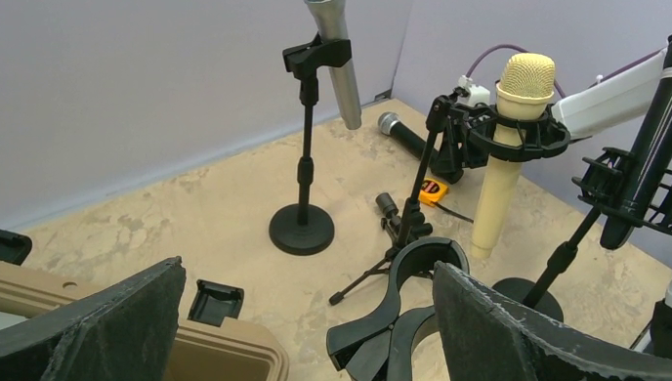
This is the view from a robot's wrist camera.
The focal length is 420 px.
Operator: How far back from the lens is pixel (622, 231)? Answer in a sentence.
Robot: The distance from the camera to pixel (622, 231) comes out to 39.0 centimetres.
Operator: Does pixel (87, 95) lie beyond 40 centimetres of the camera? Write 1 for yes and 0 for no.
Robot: 1
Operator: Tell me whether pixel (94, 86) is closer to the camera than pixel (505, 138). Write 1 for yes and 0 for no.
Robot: 0
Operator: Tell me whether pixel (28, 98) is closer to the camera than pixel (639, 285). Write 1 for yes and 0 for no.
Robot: 1
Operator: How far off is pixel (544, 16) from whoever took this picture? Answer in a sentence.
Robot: Judging by eye, pixel (544, 16) is 76.8 centimetres from the camera.
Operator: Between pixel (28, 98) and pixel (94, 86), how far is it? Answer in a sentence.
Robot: Pixel (94, 86) and pixel (28, 98) are 8.8 centimetres apart.
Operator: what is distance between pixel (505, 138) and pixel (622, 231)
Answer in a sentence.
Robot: Between pixel (505, 138) and pixel (622, 231), the distance is 13.8 centimetres.
